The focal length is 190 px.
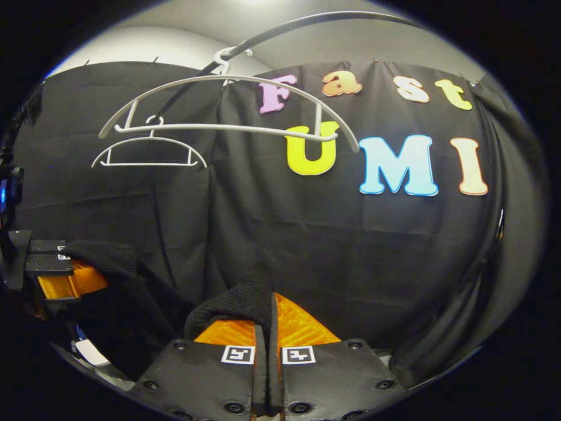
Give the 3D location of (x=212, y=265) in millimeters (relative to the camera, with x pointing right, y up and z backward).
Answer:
(-432, -401, -1094)

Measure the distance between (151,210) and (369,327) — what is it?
1.258 metres

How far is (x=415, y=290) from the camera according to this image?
1.837 ft

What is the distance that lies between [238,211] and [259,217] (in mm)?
160

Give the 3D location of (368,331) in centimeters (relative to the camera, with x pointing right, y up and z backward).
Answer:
(43.3, -64.5, -63.6)

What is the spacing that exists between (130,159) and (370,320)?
1463mm

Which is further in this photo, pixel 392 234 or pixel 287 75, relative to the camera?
pixel 287 75

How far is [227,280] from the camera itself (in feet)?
3.631

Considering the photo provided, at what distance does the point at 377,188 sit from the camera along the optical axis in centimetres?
68.9

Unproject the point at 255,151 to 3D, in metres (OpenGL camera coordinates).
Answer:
(-0.141, 0.386, -1.017)

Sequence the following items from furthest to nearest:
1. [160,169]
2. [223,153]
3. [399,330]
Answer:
1. [223,153]
2. [160,169]
3. [399,330]

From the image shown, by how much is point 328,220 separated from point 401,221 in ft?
1.052

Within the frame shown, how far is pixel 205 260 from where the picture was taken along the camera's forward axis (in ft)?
3.528

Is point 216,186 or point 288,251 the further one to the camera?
point 216,186

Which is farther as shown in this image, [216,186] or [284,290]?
[216,186]

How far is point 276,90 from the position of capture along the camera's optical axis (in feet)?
3.180

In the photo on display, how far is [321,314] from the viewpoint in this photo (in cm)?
76.2

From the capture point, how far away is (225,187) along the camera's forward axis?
1097mm

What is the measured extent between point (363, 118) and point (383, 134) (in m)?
0.129

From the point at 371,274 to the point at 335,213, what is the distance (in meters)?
0.335

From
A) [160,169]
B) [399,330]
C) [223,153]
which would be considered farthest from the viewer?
[223,153]

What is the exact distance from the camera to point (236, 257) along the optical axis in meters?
1.032

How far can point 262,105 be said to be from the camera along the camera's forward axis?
3.334 ft
